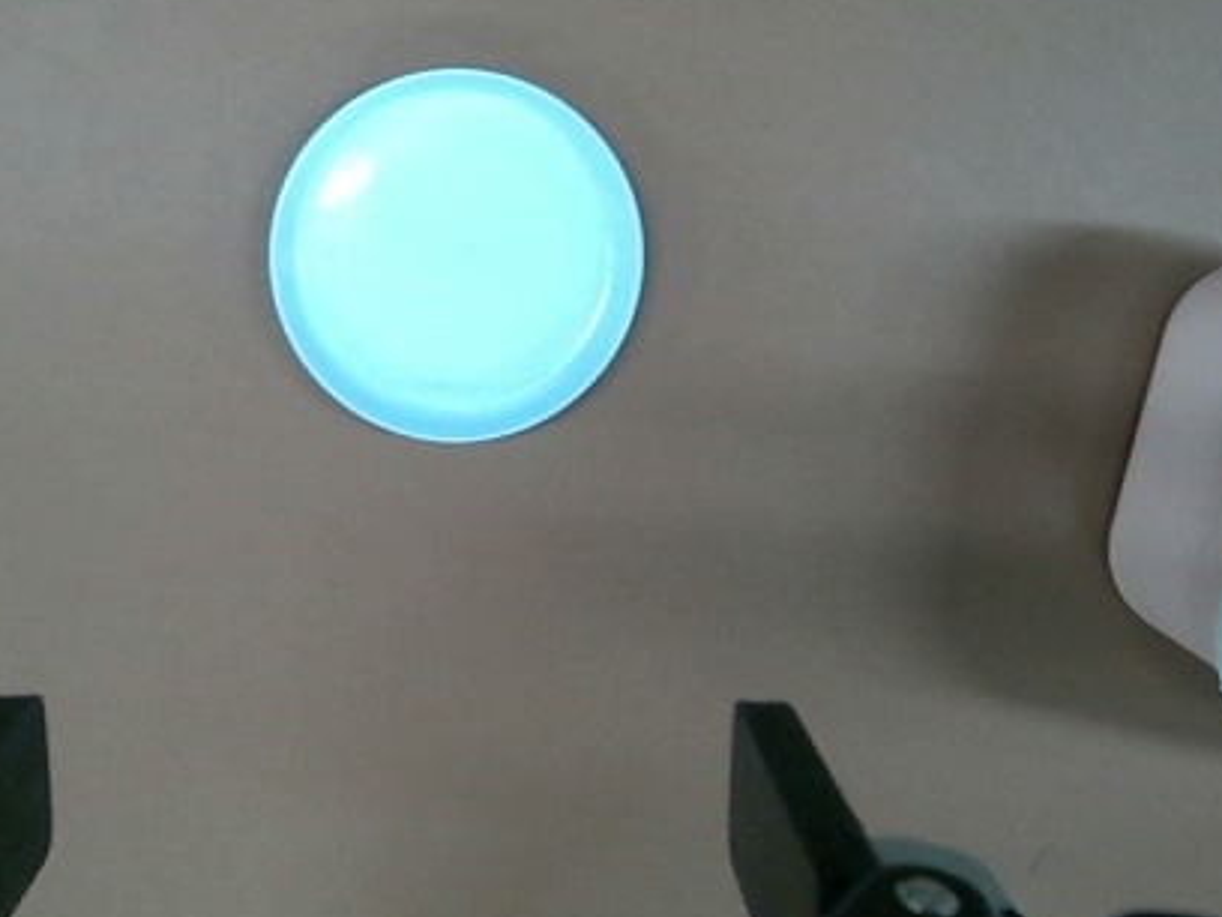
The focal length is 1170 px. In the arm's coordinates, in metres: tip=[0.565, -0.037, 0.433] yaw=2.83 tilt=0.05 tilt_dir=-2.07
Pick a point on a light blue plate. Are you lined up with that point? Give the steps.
Light blue plate: at (456, 256)
Going straight down, the gripper lands at: (435, 419)
Offset right in the picture ≈ 0.012 m
Offset up in the picture ≈ 0.083 m
Picture right, in the arm's axes = (cos(yaw), sin(yaw)) = (cos(2.83), sin(2.83)) = (-0.952, 0.307)
Picture up, in the arm's axes = (-sin(yaw), cos(yaw)) = (-0.307, -0.952)
Move = offset right * picture right + offset up * picture up = 0.012 * (-0.952, 0.307) + 0.083 * (-0.307, -0.952) = (-0.037, -0.075) m
Goal = tip + move = (0.565, -0.037) + (-0.037, -0.075) = (0.528, -0.112) m
Distance to move = sqrt((-0.037)^2 + (-0.075)^2) = 0.084 m
Lined up (within 0.02 m)? 0.084 >= 0.02, so no
